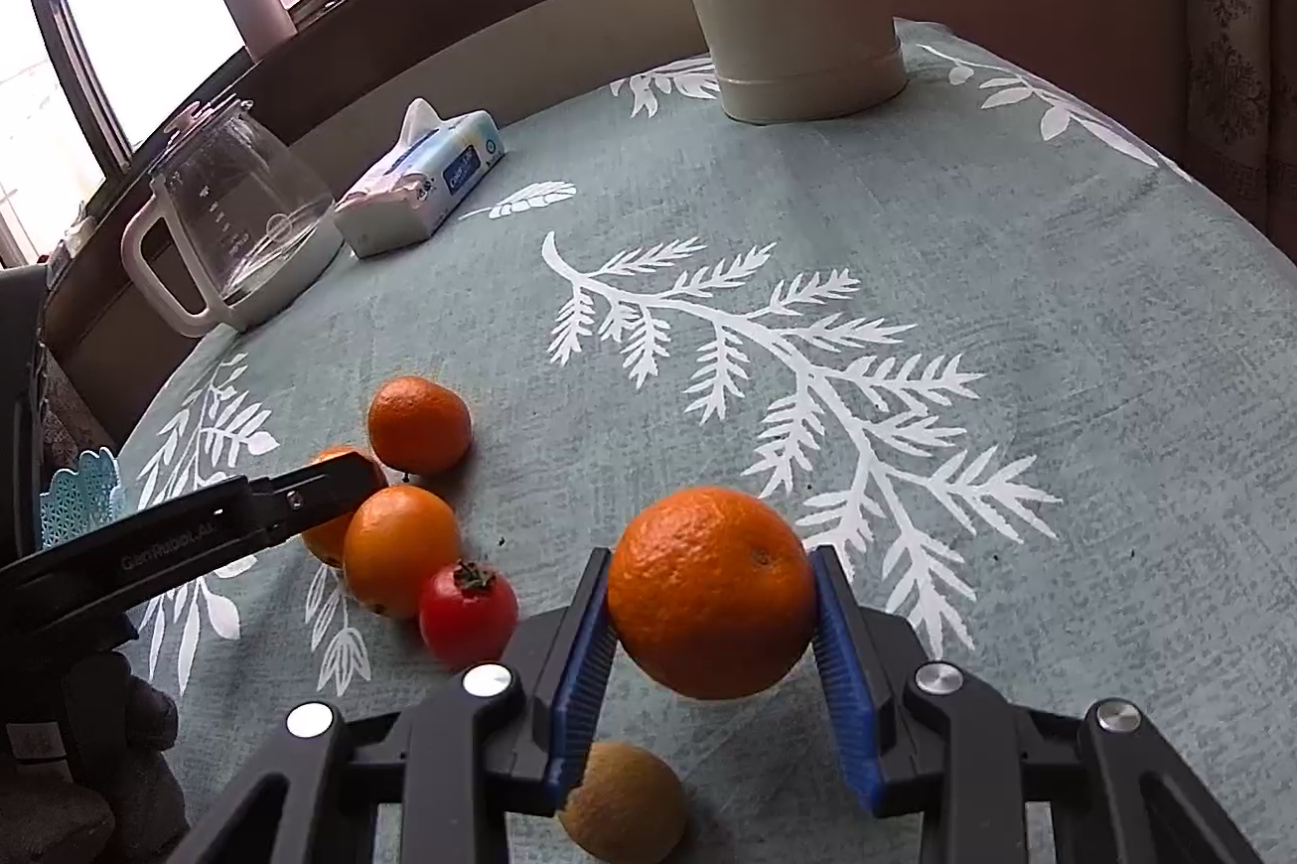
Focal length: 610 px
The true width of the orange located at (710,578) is 0.035 metres.
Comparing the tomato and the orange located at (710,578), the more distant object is the tomato.
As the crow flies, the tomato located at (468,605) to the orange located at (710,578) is 0.080 metres.
